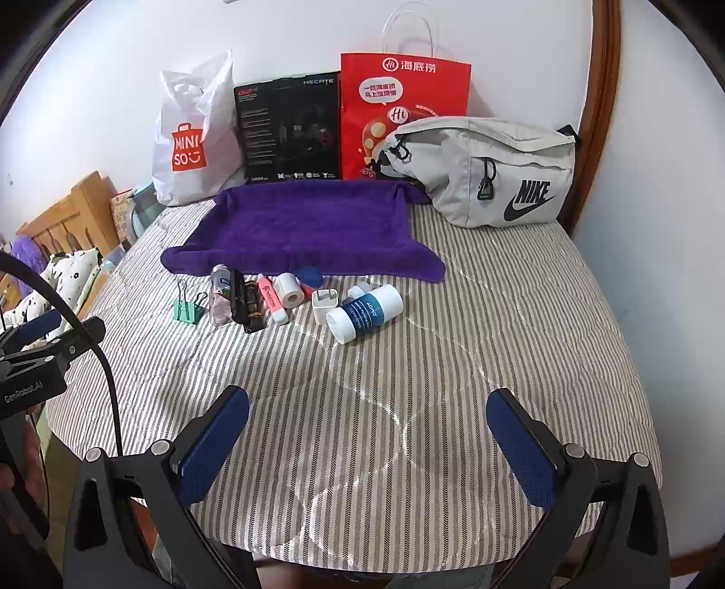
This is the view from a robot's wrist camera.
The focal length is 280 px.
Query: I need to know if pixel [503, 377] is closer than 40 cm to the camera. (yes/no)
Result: yes
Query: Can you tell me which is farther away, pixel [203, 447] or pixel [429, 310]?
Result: pixel [429, 310]
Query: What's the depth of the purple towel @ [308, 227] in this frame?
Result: 41.9 cm
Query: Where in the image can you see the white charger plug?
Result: [324, 306]
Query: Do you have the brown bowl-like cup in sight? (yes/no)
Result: no
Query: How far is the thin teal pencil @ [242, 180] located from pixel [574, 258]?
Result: This image doesn't seem to have a thin teal pencil in it.
